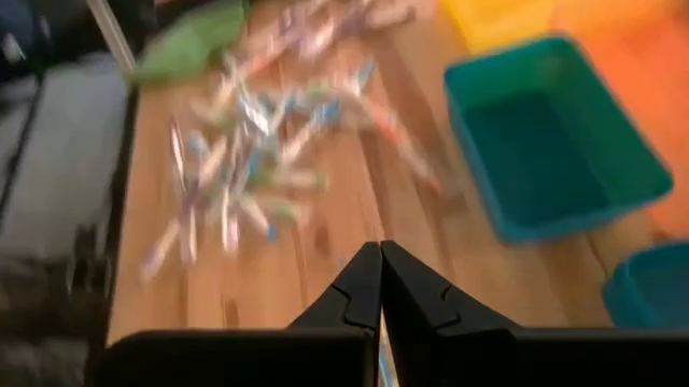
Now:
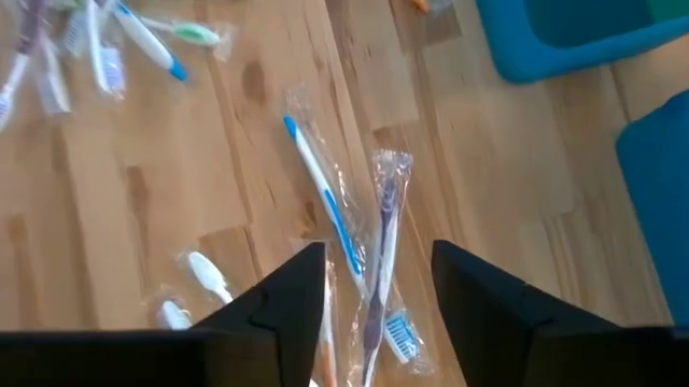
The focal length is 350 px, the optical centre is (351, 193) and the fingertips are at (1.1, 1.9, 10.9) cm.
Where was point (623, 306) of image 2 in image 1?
out of view
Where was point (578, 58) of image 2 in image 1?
[544, 234]
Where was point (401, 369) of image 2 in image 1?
out of view
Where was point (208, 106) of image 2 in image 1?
[289, 259]
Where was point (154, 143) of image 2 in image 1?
[249, 283]
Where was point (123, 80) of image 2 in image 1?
[237, 241]
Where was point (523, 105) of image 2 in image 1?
[519, 263]
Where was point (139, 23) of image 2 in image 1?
[252, 205]
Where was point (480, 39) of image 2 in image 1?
[482, 215]
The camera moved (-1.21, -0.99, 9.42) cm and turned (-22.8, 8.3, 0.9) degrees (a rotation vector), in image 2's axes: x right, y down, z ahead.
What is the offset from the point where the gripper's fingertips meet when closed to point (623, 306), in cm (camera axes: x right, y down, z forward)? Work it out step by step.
Match in image 1: out of view, so can't triangulate
Depth ~ 22.3 cm
Right of the camera ~ 17.6 cm
Down from the camera ~ 7.4 cm
From the fingertips = (right, down, depth) - fingertips = (17.6, 7.4, 22.3) - (1.1, 1.9, 10.9) = (16.5, 5.5, 11.4) cm
Between the fingers? no
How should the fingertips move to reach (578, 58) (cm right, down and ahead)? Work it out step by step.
Match in image 1: (544, 234)
Lens distortion: small
Without the rotation = (544, 234) rotated by (22.8, -8.3, -0.9) degrees = (487, 91)
Parallax in x = 487 - 578 = -91 px
Pixels from centre = 487 - 351 = 136 px
Depth = (focal length * move right - pixels from centre * move ahead) / parallax = (350 * (-1.21) - 136 * 9.42) / (-91) = (-423.5 - 1281.12) / (-91) = -1704.62 / (-91) = 18.7 cm
Right of the camera ~ 12.3 cm
Down from the camera ~ -7.3 cm
From the fingertips = (right, down, depth) - fingertips = (12.3, -7.3, 18.7) - (1.1, 1.9, 10.9) = (11.2, -9.2, 7.8) cm
Between the fingers? no
